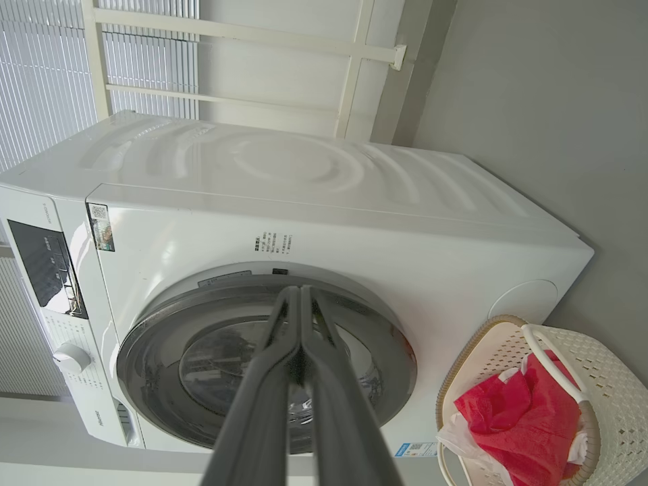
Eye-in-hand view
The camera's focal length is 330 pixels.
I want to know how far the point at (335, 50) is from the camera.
1.012 m

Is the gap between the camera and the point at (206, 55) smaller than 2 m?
yep

